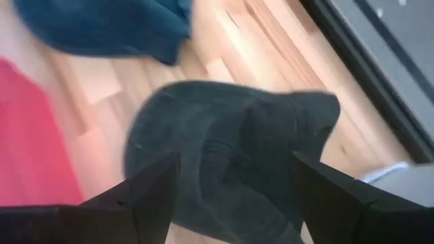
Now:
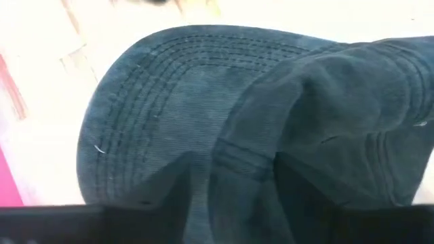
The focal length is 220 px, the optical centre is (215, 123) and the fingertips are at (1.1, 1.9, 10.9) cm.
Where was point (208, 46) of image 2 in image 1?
[202, 92]
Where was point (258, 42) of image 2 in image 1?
[227, 90]
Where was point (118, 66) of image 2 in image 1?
[151, 102]
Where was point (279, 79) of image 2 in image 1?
[236, 109]
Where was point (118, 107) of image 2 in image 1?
[150, 123]
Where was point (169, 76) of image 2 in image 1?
[181, 109]
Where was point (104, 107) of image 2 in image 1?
[143, 123]
